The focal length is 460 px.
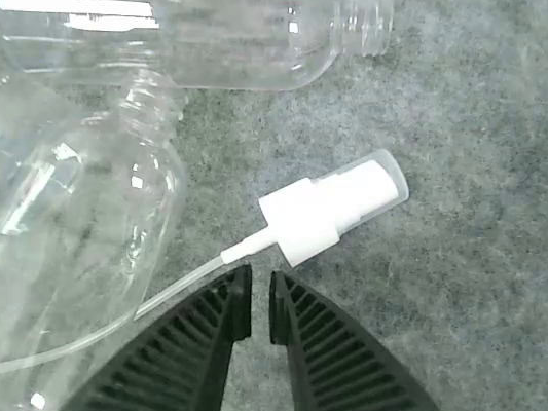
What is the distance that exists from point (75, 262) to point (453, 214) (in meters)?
0.127

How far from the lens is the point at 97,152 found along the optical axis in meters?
0.166

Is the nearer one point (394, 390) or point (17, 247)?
point (394, 390)

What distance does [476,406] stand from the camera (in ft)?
0.460

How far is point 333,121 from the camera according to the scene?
16.6 centimetres

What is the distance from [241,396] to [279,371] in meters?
0.014

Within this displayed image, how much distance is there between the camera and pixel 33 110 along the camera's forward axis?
6.75 inches

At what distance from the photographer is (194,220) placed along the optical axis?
6.23 inches

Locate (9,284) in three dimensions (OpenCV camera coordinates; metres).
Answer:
(-0.085, 0.025, 0.155)

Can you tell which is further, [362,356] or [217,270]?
[217,270]

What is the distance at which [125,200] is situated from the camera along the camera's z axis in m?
0.161

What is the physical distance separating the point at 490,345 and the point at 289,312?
7.4cm

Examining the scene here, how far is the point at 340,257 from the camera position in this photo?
15.3 centimetres

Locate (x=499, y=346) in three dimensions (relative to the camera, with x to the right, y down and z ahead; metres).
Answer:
(0.071, 0.045, 0.144)

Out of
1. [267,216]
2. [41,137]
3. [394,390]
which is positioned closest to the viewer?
[394,390]

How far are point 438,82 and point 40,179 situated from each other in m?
0.145

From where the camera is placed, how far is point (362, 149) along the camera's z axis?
0.163 meters

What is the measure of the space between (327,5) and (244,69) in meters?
0.042

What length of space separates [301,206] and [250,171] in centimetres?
2.8

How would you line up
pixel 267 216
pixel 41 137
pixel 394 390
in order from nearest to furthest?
pixel 394 390
pixel 267 216
pixel 41 137

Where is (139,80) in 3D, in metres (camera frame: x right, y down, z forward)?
(-0.049, -0.046, 0.173)

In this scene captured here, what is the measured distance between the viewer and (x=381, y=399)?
8.7 cm

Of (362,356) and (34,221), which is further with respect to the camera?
(34,221)
